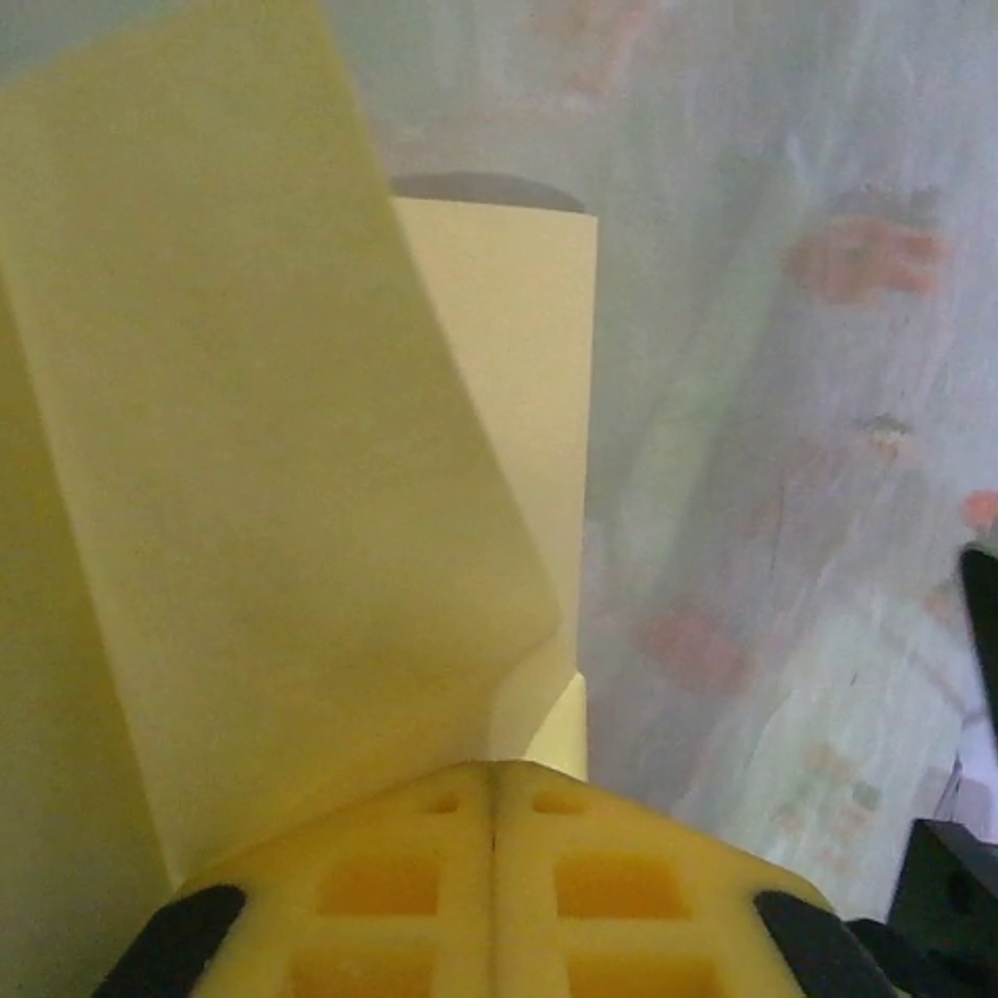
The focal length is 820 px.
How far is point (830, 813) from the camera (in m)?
0.270
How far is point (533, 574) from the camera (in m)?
0.094
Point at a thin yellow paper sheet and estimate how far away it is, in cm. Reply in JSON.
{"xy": [314, 570], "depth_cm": 6.9}
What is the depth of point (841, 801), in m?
0.279
